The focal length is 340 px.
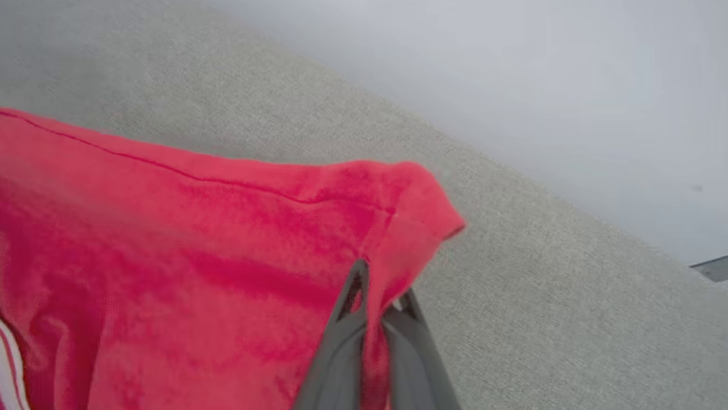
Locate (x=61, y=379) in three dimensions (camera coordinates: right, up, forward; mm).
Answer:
(-199, -115, 219)

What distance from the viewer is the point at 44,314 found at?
238mm

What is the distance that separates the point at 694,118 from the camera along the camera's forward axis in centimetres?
30.4

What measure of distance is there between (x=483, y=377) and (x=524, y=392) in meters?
0.032

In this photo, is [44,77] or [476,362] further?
[44,77]

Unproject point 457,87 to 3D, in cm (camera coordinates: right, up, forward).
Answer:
(11.2, 14.0, 40.9)

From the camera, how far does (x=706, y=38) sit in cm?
25.0

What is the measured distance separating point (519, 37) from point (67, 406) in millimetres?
457

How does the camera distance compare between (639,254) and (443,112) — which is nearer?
(639,254)

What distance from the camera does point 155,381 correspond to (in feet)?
0.742

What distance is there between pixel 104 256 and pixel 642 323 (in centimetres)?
42.6

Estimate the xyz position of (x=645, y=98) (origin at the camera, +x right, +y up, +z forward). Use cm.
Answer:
(26.5, 10.0, 31.3)

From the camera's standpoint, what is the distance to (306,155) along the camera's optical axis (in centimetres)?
30.9

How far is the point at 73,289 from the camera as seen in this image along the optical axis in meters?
0.251

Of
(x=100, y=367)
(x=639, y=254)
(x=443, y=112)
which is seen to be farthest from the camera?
(x=443, y=112)

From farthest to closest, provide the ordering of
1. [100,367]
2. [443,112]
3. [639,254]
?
[443,112]
[639,254]
[100,367]

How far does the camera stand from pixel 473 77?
15.29 inches

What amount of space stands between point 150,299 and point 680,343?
420 mm

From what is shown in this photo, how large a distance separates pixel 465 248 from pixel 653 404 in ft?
0.590

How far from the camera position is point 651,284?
28.9 cm

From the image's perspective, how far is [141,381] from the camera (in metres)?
0.226

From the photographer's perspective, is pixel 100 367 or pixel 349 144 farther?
pixel 349 144

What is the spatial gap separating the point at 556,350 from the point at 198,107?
0.371 meters
